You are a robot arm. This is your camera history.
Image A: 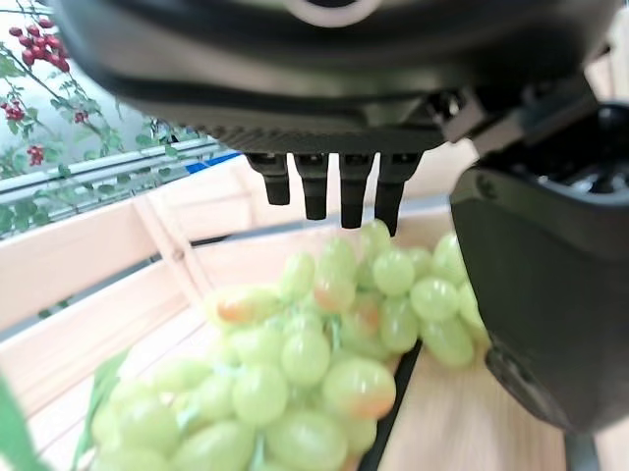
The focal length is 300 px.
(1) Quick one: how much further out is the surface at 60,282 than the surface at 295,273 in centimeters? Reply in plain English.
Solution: Roughly 10.1 centimetres farther from the camera.
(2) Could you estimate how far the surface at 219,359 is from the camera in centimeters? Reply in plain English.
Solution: I'd estimate 12.5 centimetres.
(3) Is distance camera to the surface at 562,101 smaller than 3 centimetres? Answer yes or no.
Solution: no
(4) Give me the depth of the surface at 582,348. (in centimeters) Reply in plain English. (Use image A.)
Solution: Depth: 6.5 centimetres.
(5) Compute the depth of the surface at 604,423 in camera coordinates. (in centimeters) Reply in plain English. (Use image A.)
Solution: About 7.2 centimetres.
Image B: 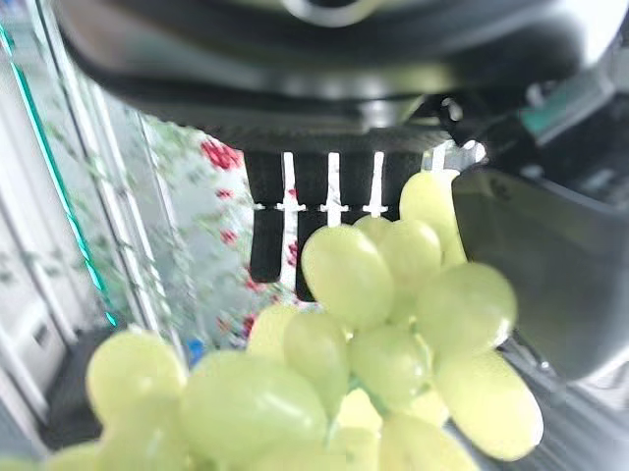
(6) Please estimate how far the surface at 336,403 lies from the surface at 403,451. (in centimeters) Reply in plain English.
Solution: I'd say 1.9 centimetres.
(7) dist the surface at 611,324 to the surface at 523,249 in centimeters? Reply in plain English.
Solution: 2.1 centimetres or so.
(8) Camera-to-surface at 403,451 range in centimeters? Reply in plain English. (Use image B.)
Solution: Roughly 7.0 centimetres.
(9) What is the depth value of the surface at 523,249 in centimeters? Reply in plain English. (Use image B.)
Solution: Estimated at 6.5 centimetres.
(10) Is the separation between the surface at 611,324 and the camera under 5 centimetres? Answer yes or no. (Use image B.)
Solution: no
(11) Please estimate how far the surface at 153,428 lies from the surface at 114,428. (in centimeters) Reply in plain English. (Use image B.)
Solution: About 1.1 centimetres, straight-line.
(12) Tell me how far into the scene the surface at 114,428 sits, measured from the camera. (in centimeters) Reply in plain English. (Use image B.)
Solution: Its depth is about 6.5 centimetres.
